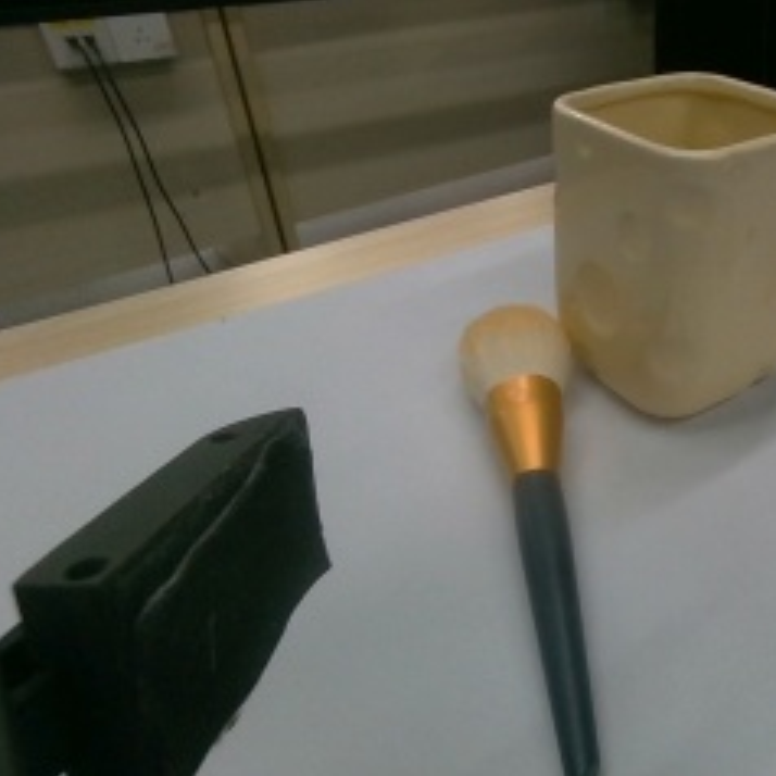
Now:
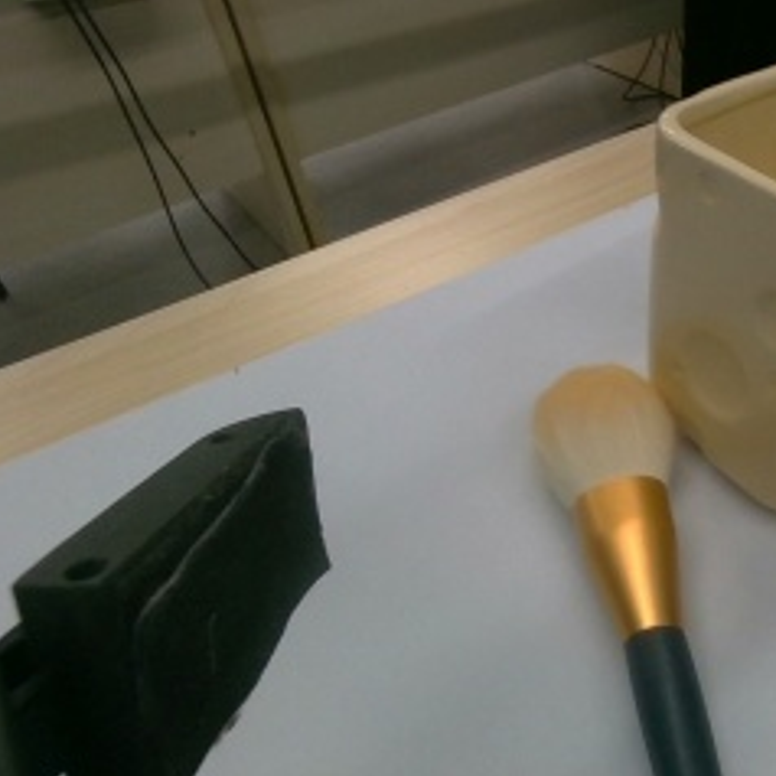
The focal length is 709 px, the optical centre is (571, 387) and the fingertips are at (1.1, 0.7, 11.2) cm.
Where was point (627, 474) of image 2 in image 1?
[527, 373]
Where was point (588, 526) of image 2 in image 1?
[494, 412]
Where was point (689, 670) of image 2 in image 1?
[559, 496]
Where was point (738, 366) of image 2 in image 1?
[611, 284]
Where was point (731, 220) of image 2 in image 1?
[599, 163]
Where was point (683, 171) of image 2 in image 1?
[567, 134]
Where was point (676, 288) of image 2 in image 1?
[569, 230]
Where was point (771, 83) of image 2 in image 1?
[648, 87]
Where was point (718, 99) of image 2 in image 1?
[605, 93]
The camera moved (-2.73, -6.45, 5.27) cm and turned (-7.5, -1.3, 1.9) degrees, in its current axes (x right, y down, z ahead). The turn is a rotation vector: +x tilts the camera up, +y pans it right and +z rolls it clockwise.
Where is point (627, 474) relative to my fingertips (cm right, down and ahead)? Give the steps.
In image 1: (527, 373)
Lens distortion: small
With the camera's turn undone = (527, 373) rotated by (7.5, 1.3, -1.9) degrees = (541, 281)
Disparity in y = 281 - 474 = -193 px
Pixels from centre = 281 - 387 = -106 px
Depth = (focal length * move down - pixels from centre * move ahead) / disparity = (709 * (-6.45) - (-106) * 5.27) / (-193) = (-4573.05 - (-558.62)) / (-193) = -4014.43 / (-193) = 20.8 cm
Right of the camera = (x - centre x) * depth / focal length = (627 - 571) * 20.8 / 709 = 1.6 cm
Down from the camera = (y - centre y) * depth / focal length = (474 - 387) * 20.8 / 709 = 2.6 cm
Offset = (right, down, depth) - fingertips = (1.6, 2.6, 20.8) - (1.1, 0.7, 11.2) = (0.5, 1.9, 9.6) cm
Is that point where the fingertips would close? no
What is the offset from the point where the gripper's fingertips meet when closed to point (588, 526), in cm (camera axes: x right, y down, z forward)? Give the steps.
In image 1: (494, 412)
Lens distortion: small
With the camera's turn undone = (494, 412) rotated by (7.5, 1.3, -1.9) degrees = (509, 321)
Disparity in y = 321 - 526 = -205 px
Pixels from centre = 321 - 387 = -66 px
Depth = (focal length * move down - pixels from centre * move ahead) / disparity = (709 * (-6.45) - (-66) * 5.27) / (-205) = (-4573.05 - (-347.82)) / (-205) = -4225.23 / (-205) = 20.6 cm
Right of the camera = (x - centre x) * depth / focal length = (588 - 571) * 20.6 / 709 = 0.5 cm
Down from the camera = (y - centre y) * depth / focal length = (526 - 387) * 20.6 / 709 = 4.0 cm
Offset = (right, down, depth) - fingertips = (0.5, 4.0, 20.6) - (1.1, 0.7, 11.2) = (-0.6, 3.3, 9.4) cm
Is that point where the fingertips would close? no
